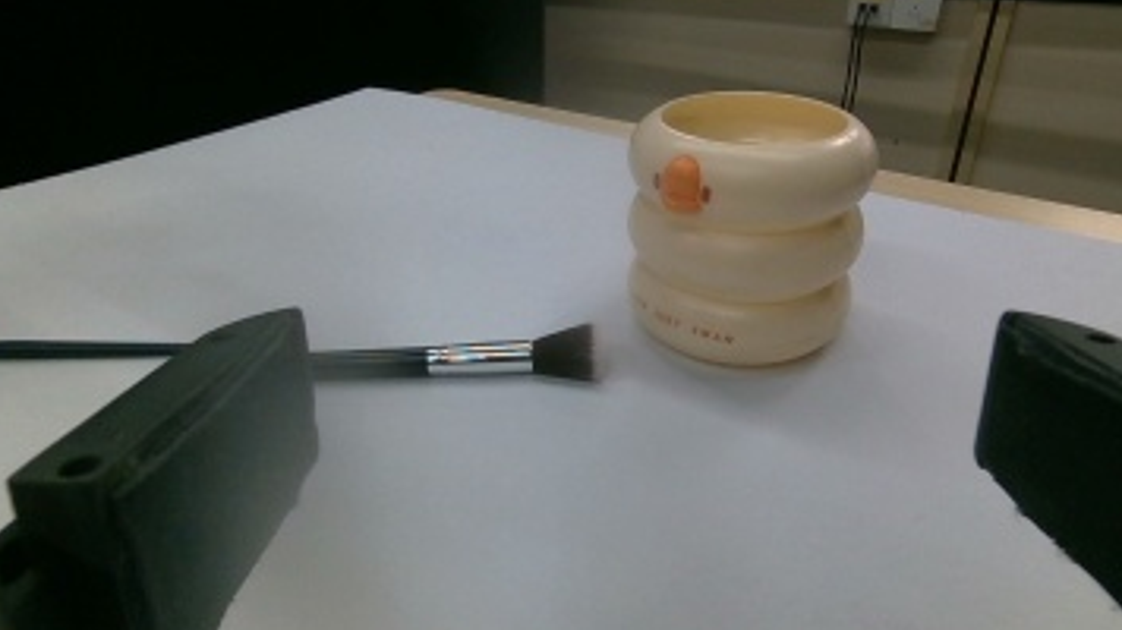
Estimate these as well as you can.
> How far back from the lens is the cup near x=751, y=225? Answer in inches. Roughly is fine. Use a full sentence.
The camera sees the cup near x=751, y=225 at a depth of 10 inches.
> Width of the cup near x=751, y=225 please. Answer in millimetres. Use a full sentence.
The real width of the cup near x=751, y=225 is roughly 96 millimetres.
